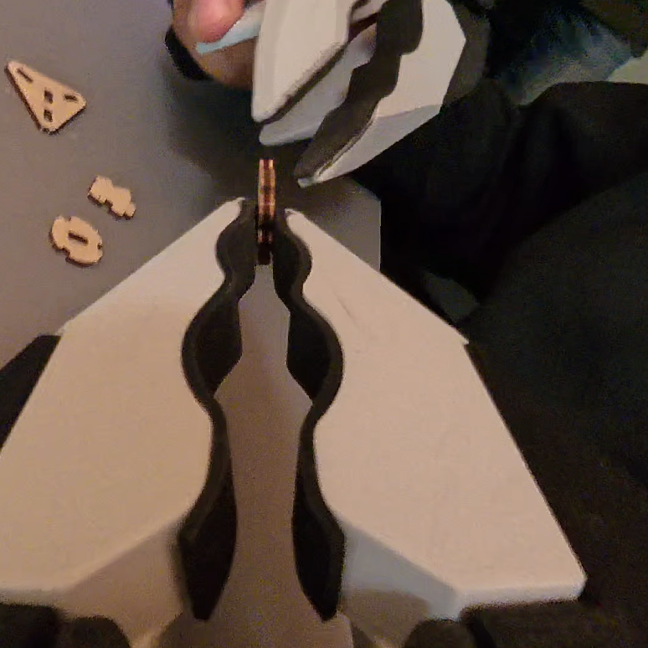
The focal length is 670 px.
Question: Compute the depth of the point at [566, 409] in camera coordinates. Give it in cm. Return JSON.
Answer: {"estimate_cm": 29.1}

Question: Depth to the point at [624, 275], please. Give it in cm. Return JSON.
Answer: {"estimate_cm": 32.0}

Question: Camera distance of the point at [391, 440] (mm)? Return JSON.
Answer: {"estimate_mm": 82}

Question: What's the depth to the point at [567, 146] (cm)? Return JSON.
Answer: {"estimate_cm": 42.0}

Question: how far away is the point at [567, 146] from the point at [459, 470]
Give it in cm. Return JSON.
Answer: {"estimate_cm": 38.7}

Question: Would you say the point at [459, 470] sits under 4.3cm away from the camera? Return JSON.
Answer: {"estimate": false}

